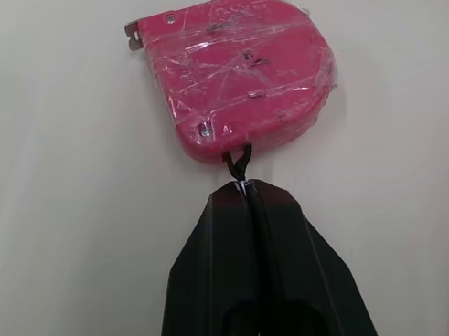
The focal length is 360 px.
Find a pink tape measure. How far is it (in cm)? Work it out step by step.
Location: (240, 75)
Opposite edges: (167, 103), (318, 30)
Apparent size = √((318 − 167)² + (103 − 30)²) = 168 px
Real size ≈ 5.5 cm
Distance from the camera = focal length × real size / apparent size = 360 × 5.5 / 168 = 11.8 cm
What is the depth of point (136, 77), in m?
0.136
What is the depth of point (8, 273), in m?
0.110
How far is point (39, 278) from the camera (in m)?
0.109
